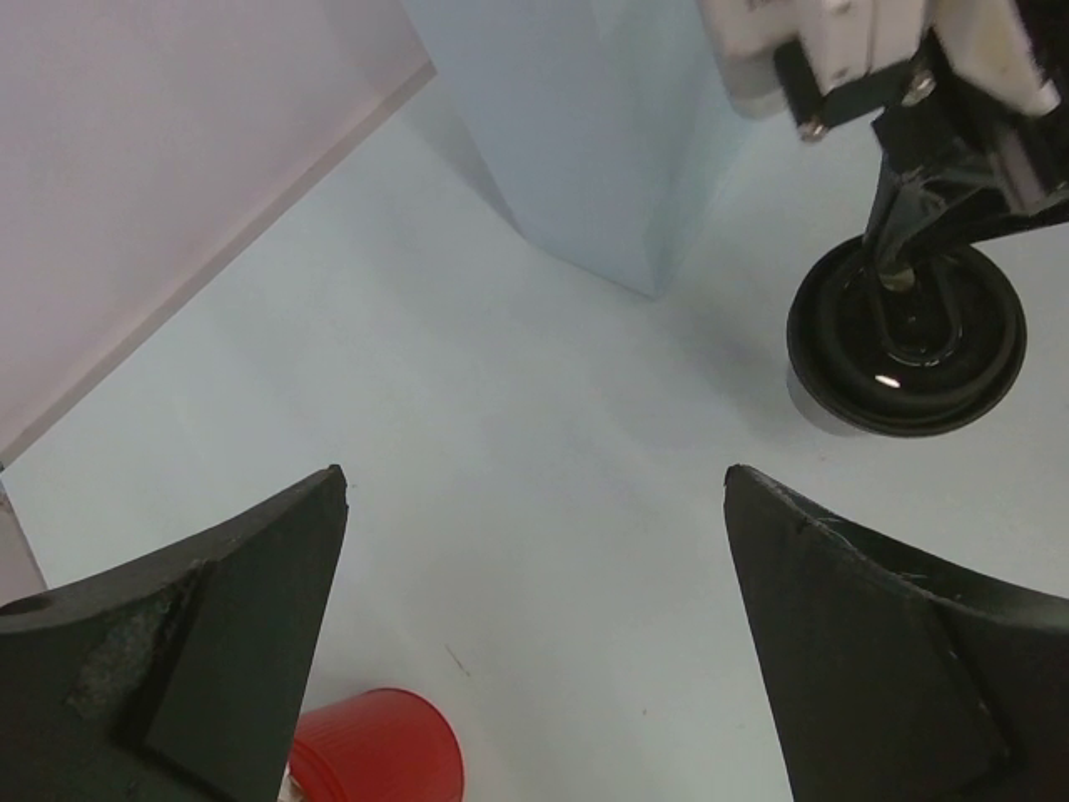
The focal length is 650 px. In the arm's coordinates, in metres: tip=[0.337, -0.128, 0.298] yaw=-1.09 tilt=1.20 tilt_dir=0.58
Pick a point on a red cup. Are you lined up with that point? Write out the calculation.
Red cup: at (379, 744)
Where the gripper would land, going straight down: (655, 565)
Offset right in the image ≈ -0.146 m
Offset up in the image ≈ -0.095 m
Image right, in the arm's axes = (cos(yaw), sin(yaw)) = (cos(-1.09), sin(-1.09)) = (0.462, -0.887)
Image up, in the arm's axes = (-sin(yaw), cos(yaw)) = (0.887, 0.462)
Move = offset right × image right + offset up × image up = -0.146 × (0.462, -0.887) + (-0.095) × (0.887, 0.462) = (-0.152, 0.086) m
Target = tip + move = (0.337, -0.128) + (-0.152, 0.086) = (0.185, -0.042) m
Length of the move = √((-0.152)² + 0.086²) = 0.175 m
Lined up (within 0.02 m)? 0.175 ≥ 0.02, so no
